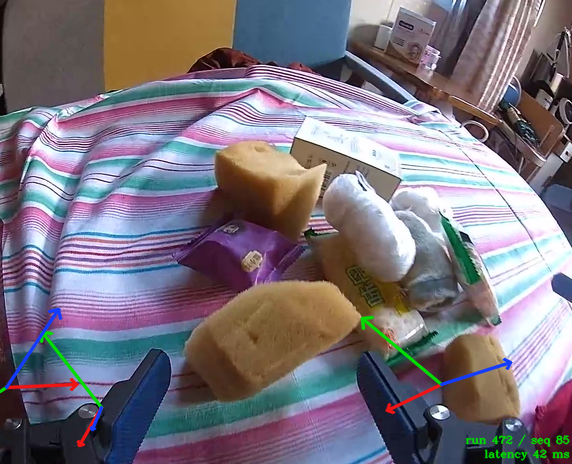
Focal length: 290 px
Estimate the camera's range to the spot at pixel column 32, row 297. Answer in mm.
The depth is 132 mm.

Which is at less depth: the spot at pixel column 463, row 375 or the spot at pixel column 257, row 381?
the spot at pixel column 257, row 381

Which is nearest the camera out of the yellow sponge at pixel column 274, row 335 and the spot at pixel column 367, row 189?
The yellow sponge at pixel column 274, row 335, by the look of it.

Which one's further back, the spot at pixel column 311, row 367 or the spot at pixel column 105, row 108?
It's the spot at pixel column 105, row 108.

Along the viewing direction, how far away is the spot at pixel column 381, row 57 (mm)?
Somewhere near 928 mm.

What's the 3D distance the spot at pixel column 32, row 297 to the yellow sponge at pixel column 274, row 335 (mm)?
roughly 165 mm

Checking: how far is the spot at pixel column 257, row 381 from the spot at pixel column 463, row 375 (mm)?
145 mm or so.

